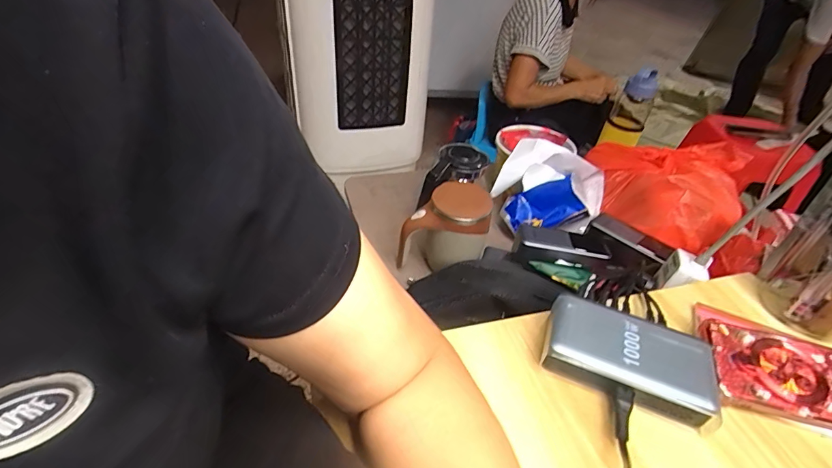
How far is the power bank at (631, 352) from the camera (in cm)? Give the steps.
Edges: (546, 324), (719, 392)
Actual size ≈ 15.8 cm
Size in pixels = √((719 − 546)² + (392 − 324)²) = 186 px
Focal length ≈ 420 px
Distance = focal length × actual size ÷ size in pixels = 420 × 15.8 ÷ 186 = 35.7 cm
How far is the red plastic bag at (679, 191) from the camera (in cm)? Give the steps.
Edges: (585, 157), (750, 157)
Actual size ≈ 26.5 cm
Size in pixels = 750 − 585 = 165 px
Distance = focal length × actual size ÷ size in pixels = 420 × 26.5 ÷ 165 = 67.5 cm
